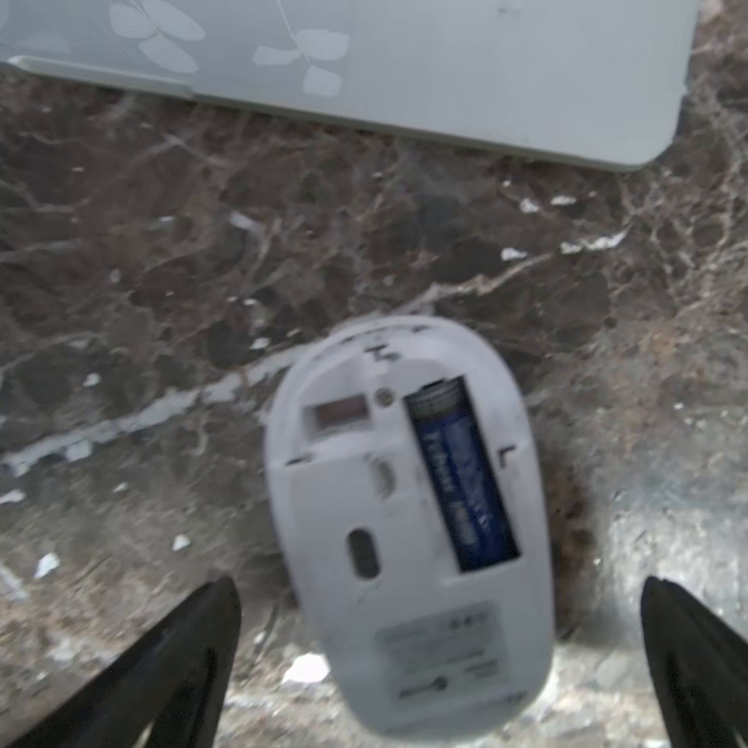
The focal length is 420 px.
Query: Figure out the distance from the fingertips to the blue battery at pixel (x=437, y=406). Answer in mm. Number only.
Result: 42
Query: Determine the left-right offset of the laptop from the fingertips. Answer in mm.
Result: 28 to the right
Query: How far does the TCP still need to travel forward to reach the level of the white wireless mouse at pixel (x=399, y=442)? Answer in mm. Number only.
Result: 11
Query: In the gripper frame, how far must I translate up or down so I'm aligned with the white wireless mouse at pixel (x=399, y=442)? Answer in mm.
Result: 33 up
